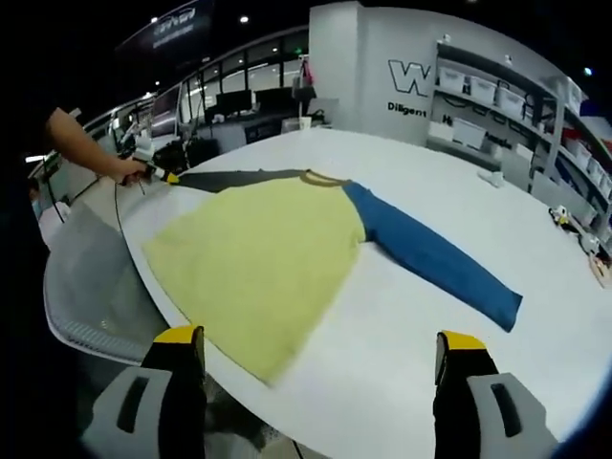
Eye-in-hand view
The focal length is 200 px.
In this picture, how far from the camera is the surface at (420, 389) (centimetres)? 14.2 cm
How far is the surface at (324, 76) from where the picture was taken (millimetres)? 2024 mm
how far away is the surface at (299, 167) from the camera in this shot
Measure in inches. 22.2 in
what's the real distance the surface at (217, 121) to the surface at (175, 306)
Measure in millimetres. 2862 mm
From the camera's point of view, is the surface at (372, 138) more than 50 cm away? yes
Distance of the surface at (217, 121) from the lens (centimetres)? 219.5 cm
